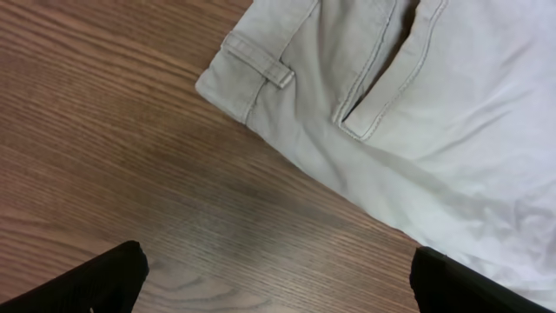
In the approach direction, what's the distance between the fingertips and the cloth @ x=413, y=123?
about 0.133 metres
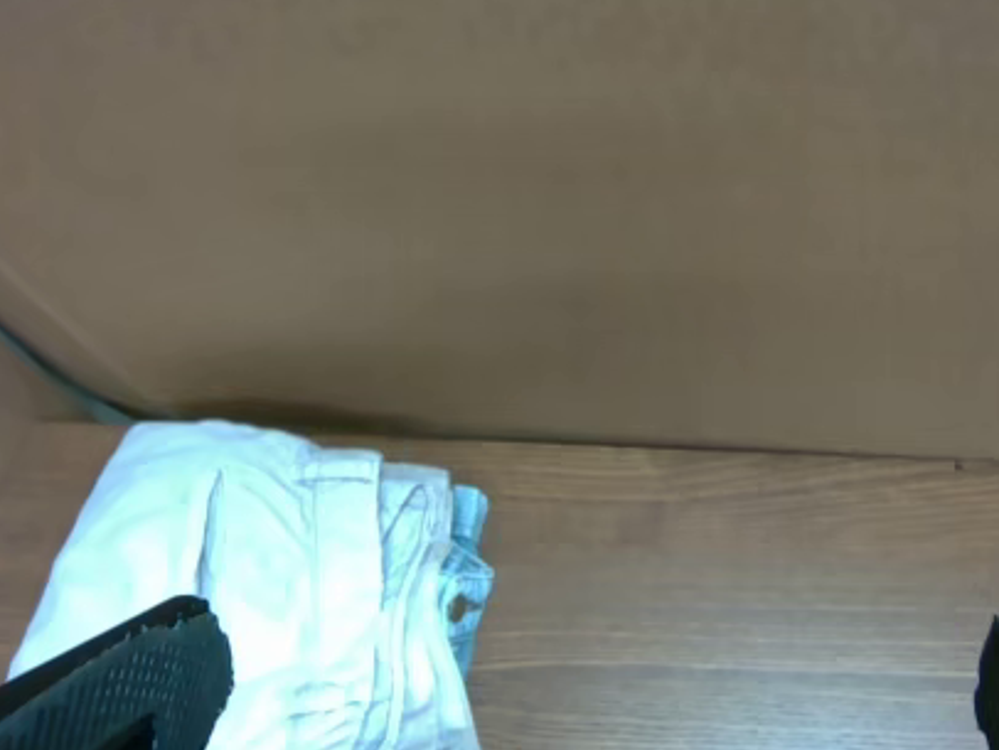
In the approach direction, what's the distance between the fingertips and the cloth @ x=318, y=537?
about 0.314 metres
